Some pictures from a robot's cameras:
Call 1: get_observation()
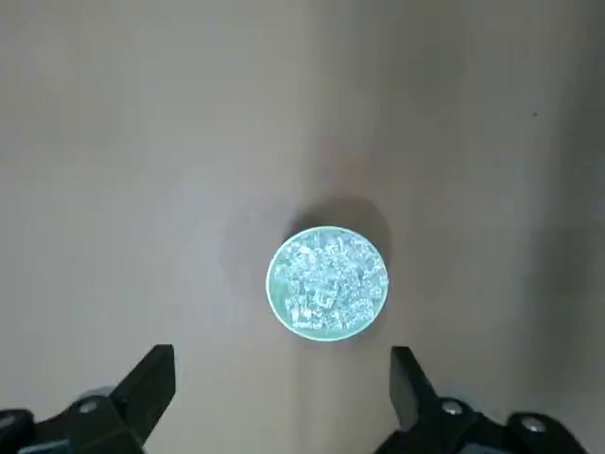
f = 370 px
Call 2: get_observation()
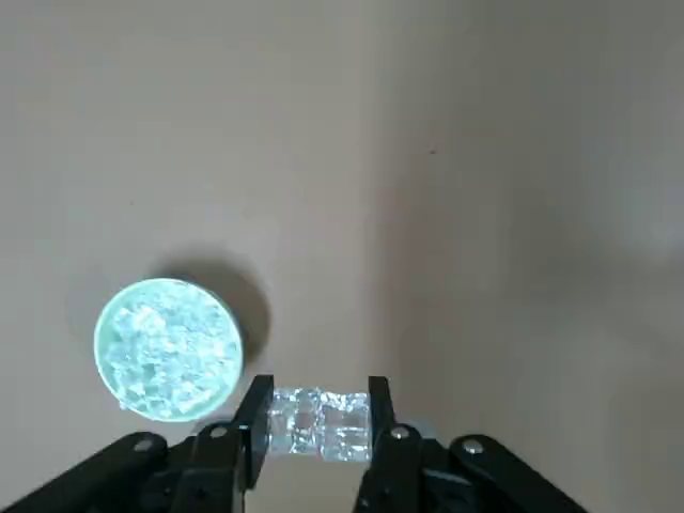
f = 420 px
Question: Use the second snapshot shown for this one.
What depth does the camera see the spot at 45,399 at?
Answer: 44 centimeters

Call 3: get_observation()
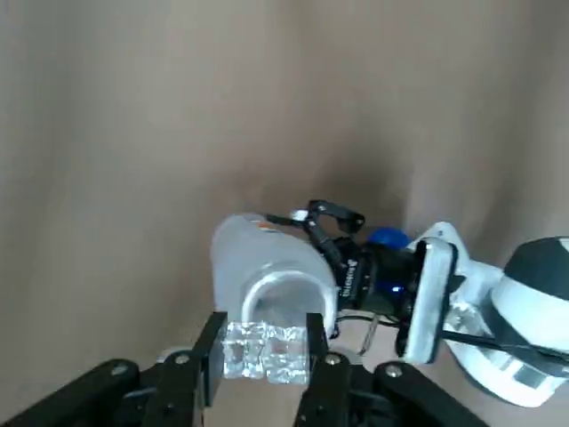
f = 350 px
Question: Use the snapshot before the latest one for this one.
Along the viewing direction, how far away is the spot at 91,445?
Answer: 44 centimeters

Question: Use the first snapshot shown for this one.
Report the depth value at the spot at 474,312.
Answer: 47 centimeters

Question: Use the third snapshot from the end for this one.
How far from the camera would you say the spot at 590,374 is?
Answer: 48 centimeters

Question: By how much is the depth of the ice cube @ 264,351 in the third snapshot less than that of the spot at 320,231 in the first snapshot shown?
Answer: 26 centimeters

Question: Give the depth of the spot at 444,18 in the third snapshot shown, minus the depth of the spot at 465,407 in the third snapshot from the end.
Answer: 38 centimeters

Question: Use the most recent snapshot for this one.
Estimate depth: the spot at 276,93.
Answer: 44 centimeters

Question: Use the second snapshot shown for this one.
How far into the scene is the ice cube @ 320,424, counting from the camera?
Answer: 14 centimeters

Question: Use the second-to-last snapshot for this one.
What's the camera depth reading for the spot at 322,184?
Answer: 41 centimeters

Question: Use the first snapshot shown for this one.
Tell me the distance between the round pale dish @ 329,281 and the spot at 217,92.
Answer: 25 centimeters

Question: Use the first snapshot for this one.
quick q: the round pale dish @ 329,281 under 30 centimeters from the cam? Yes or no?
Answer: No

